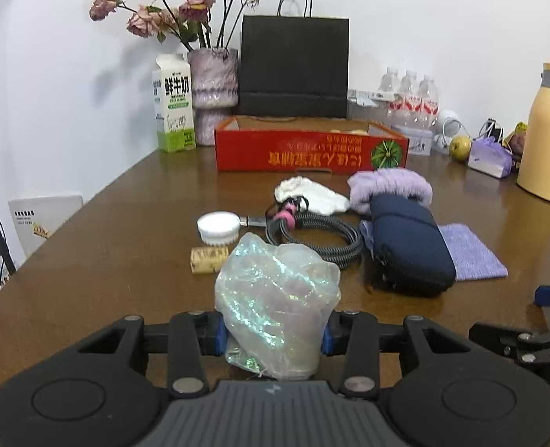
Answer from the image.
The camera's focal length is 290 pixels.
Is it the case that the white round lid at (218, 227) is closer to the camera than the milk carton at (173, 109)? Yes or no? yes
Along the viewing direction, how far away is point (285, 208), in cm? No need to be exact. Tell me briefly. The camera sees point (285, 208) at a depth of 30 centimetres.
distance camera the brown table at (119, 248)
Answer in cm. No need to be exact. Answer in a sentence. Seen from the camera, the brown table at (119, 248) lies at a depth of 26 centimetres.
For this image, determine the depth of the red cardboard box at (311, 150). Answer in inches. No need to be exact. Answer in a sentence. Measured from the camera, the red cardboard box at (311, 150) is 18 inches away.
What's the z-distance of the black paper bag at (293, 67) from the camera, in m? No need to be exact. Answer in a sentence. The black paper bag at (293, 67) is at a depth of 0.61 metres.
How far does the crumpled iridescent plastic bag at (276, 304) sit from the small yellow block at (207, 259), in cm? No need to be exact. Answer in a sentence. The distance from the small yellow block at (207, 259) to the crumpled iridescent plastic bag at (276, 304) is 13 centimetres.
